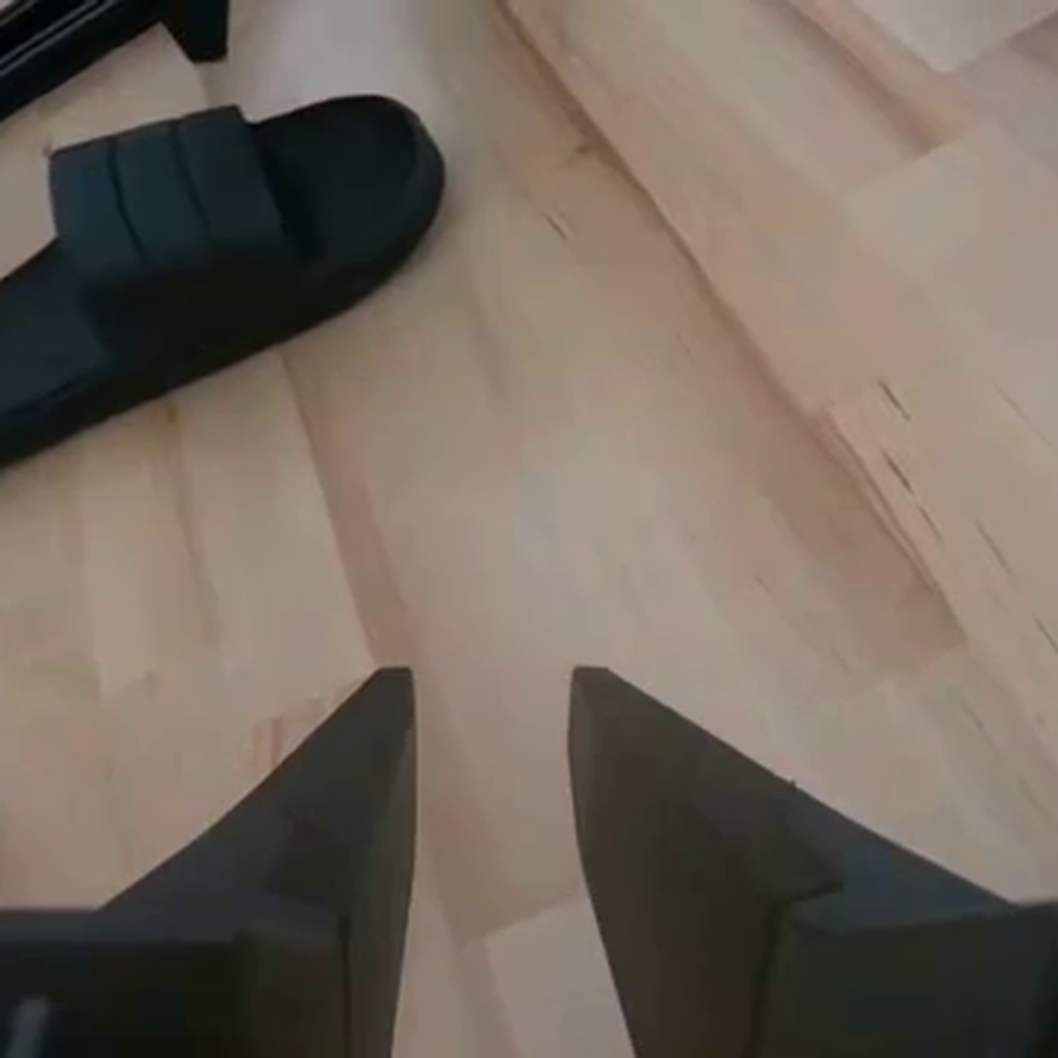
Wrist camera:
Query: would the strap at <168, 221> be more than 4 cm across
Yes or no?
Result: Yes
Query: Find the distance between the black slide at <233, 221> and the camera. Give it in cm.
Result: 32.7 cm from the camera.
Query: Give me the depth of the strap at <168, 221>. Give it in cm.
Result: Roughly 32.9 cm.
